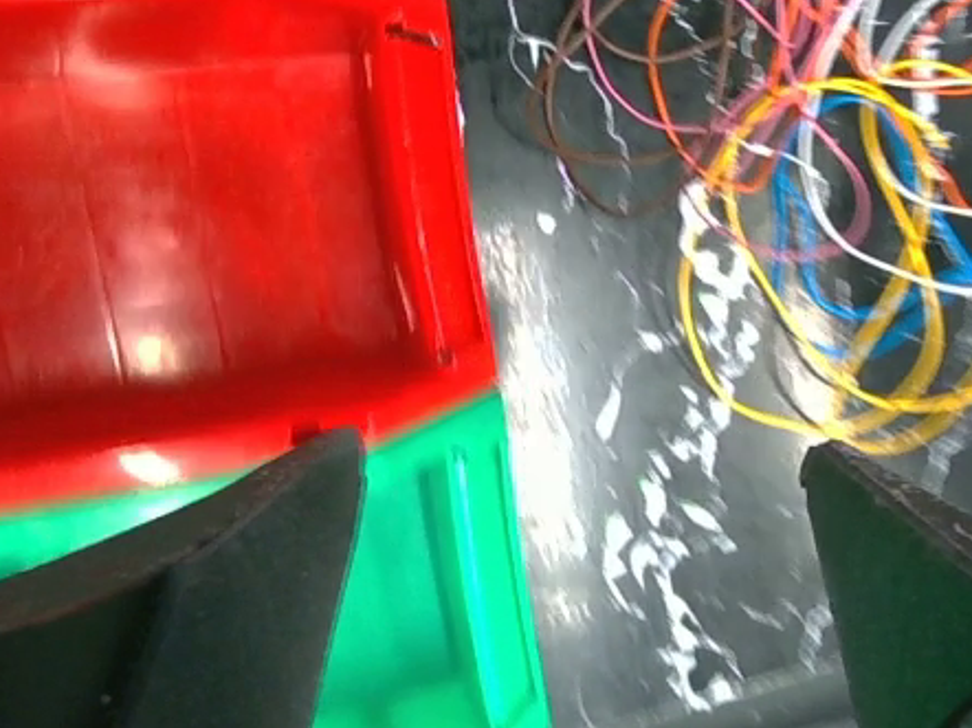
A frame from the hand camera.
end effector lateral offset to the green plastic bin at (432, 709) ... left: 0.055m
the green plastic bin at (432, 709) forward distance from tips along the approach axis ... 0.013m
